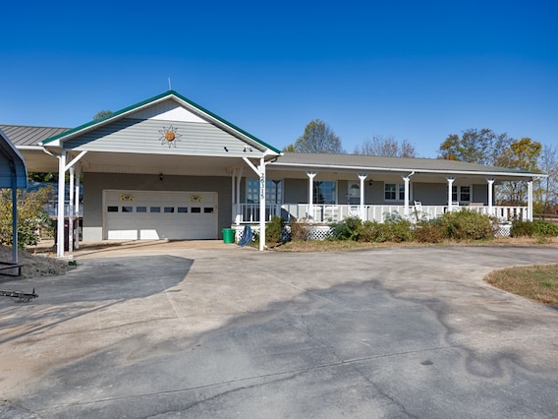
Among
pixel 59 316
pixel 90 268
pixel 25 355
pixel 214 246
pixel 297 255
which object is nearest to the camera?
pixel 25 355

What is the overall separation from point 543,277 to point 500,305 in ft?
10.9

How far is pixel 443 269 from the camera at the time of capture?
33.5 ft

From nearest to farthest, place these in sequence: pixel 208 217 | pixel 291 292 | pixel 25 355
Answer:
1. pixel 25 355
2. pixel 291 292
3. pixel 208 217

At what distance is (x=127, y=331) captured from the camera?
15.8ft

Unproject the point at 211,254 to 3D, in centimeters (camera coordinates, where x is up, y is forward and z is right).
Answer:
(-147, 1291, -222)

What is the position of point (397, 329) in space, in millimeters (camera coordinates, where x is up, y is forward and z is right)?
(-1551, 5143, 1521)

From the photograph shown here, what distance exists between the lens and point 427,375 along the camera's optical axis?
3717mm

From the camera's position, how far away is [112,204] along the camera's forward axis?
17.8 m

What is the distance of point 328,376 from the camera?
3.64 metres

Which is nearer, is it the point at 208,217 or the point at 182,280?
the point at 182,280

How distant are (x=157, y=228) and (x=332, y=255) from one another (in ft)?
30.5

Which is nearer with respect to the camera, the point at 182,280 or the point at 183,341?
the point at 183,341

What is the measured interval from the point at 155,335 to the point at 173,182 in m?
14.6

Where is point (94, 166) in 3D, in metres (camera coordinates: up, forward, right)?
(1.89, 17.19, -8.15)

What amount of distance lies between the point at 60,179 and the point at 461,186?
20499 millimetres

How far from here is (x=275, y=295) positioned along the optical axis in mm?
6982

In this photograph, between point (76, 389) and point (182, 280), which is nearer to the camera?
point (76, 389)

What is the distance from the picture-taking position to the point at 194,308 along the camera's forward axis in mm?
5988

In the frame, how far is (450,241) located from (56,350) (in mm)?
16644

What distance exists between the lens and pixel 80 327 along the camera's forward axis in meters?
4.98

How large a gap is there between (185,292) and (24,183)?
341 cm

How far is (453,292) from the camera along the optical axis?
7.51 metres
